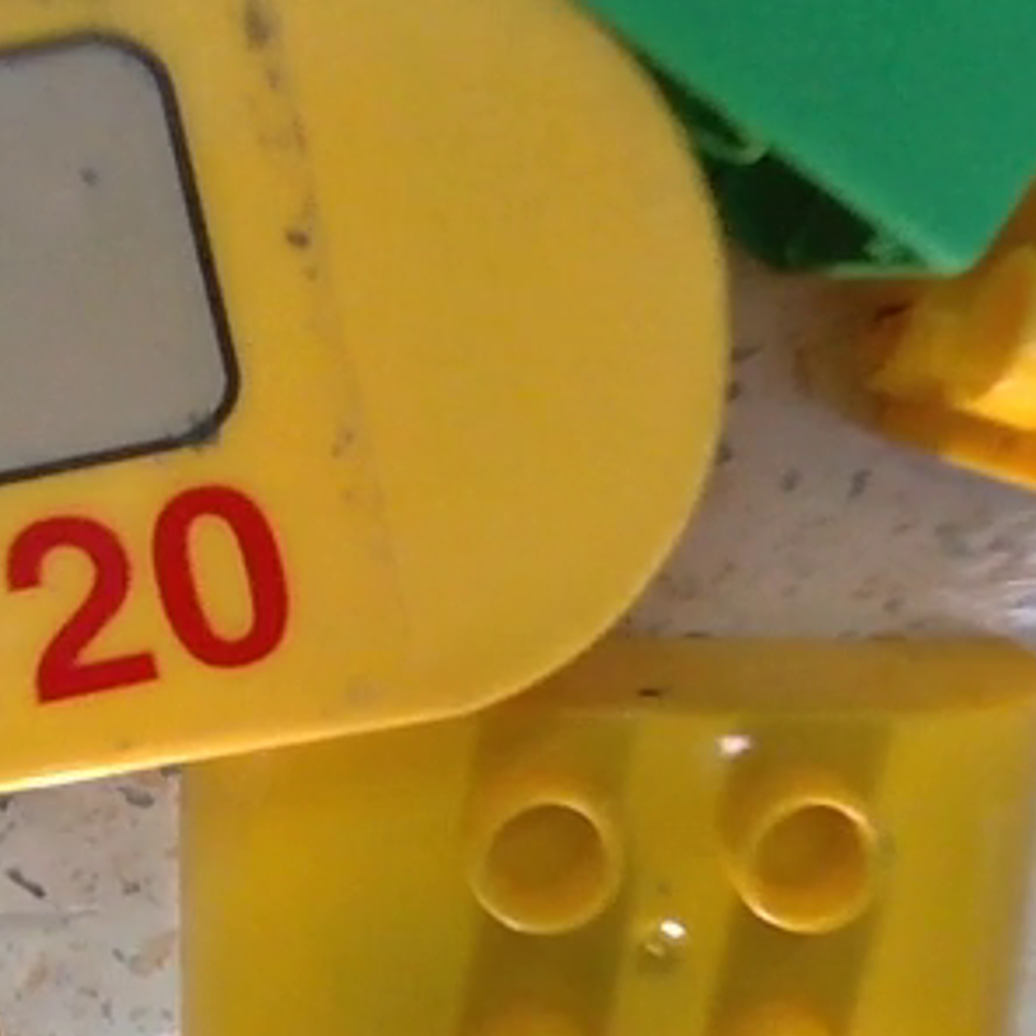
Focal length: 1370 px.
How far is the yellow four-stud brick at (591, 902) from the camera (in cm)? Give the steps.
Actual span ≈ 5.7 cm
Opposite edges: (184, 911), (1027, 894)
Span in the image = √((1027 − 184)² + (911 − 894)²) = 843 px
Distance = focal length × actual span / span in the image = 1370 × 5.7 / 843 = 9.3 cm
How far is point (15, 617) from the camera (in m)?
0.065
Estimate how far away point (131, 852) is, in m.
0.101
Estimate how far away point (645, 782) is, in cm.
8.3
